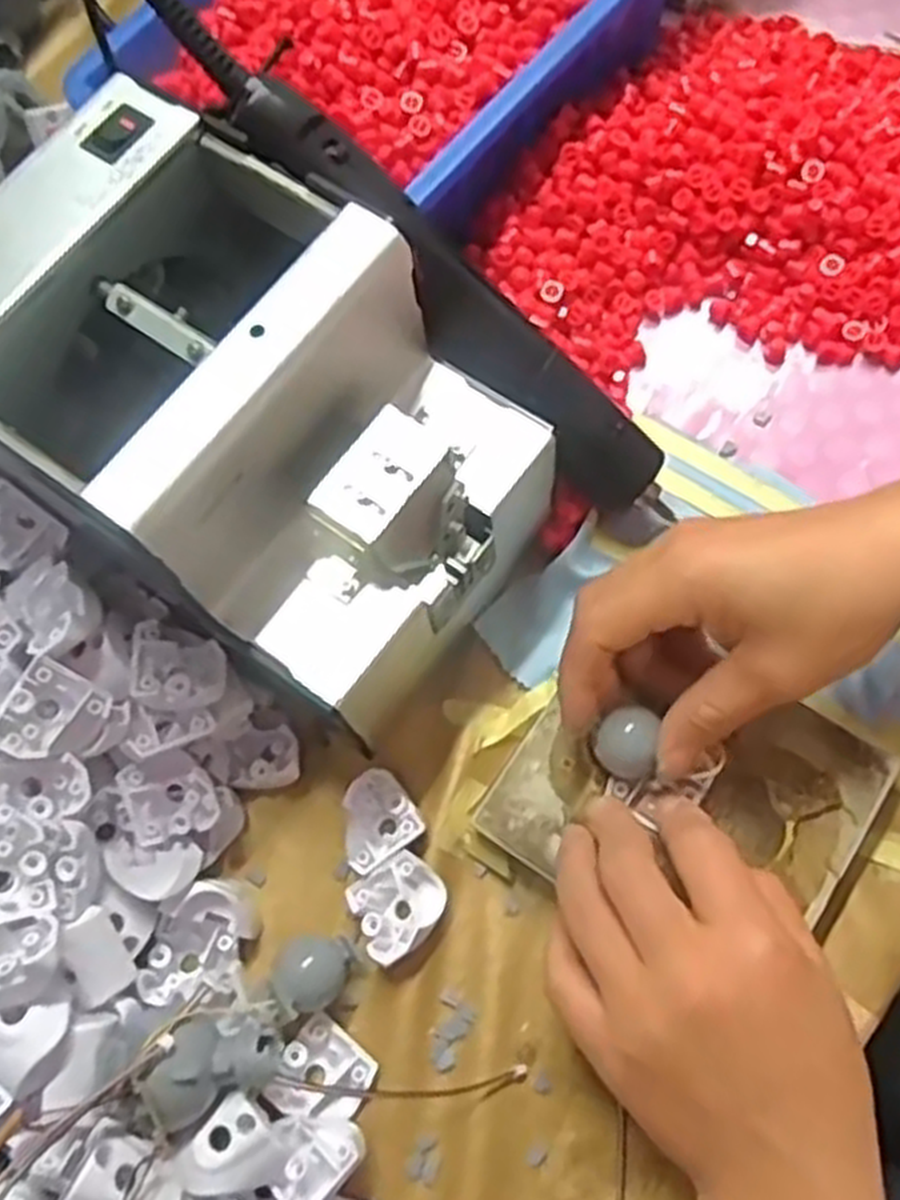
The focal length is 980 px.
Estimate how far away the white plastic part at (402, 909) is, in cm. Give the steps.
Edges: (361, 936), (444, 882)
True span ≈ 3.6 cm
Apparent span = sqrt((444 - 361)^2 + (936 - 882)^2) = 99 px
Distance from the camera = focal length * true span / apparent span = 980 * 3.6 / 99 = 35.6 cm
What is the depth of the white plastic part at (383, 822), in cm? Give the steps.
Edges: (346, 860), (418, 810)
True span ≈ 3.3 cm
Apparent span = sqrt((418 - 346)^2 + (860 - 810)^2) = 88 px
Distance from the camera = focal length * true span / apparent span = 980 * 3.3 / 88 = 36.8 cm
